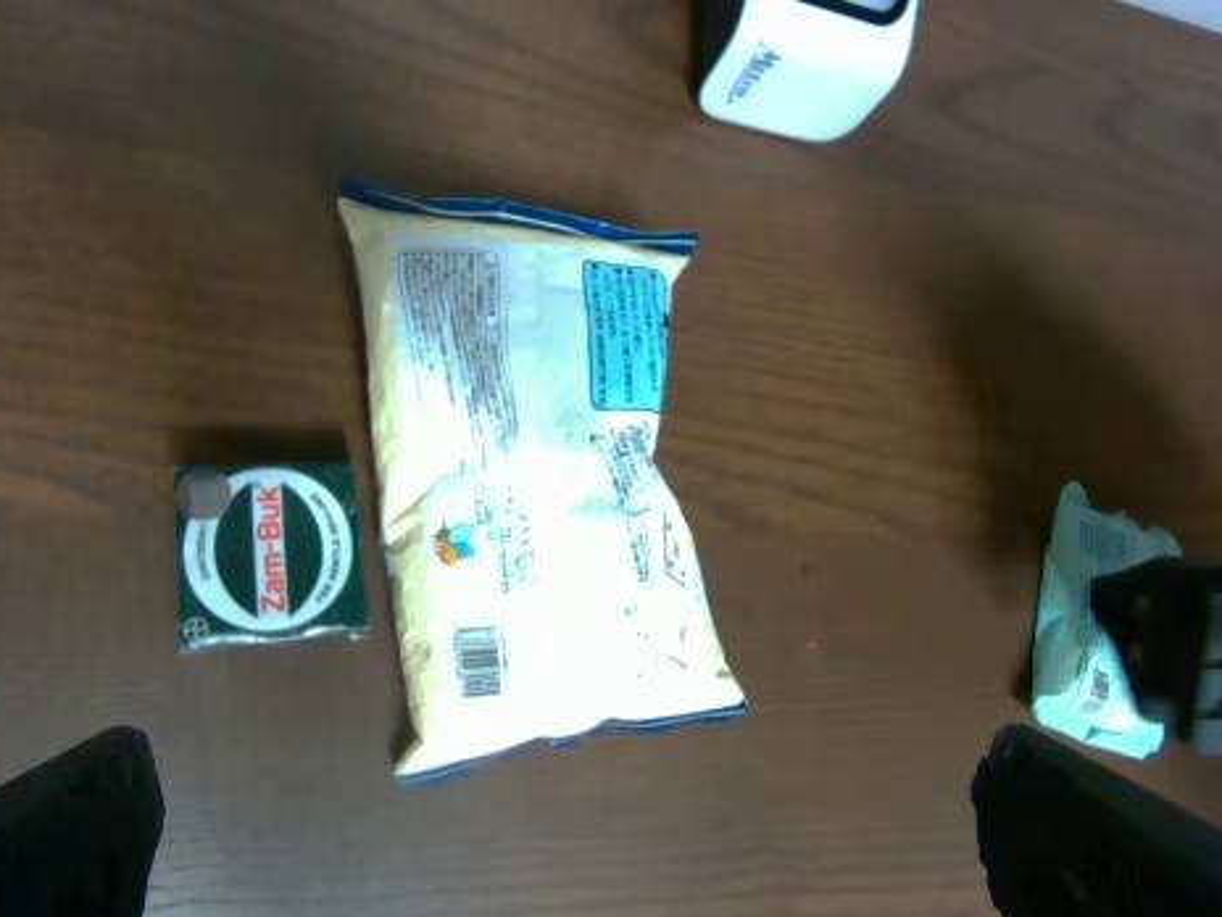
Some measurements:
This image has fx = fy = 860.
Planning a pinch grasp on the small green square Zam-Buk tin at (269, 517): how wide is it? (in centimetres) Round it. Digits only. 6
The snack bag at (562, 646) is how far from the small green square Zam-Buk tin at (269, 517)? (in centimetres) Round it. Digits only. 11
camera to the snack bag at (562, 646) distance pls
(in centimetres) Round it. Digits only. 31
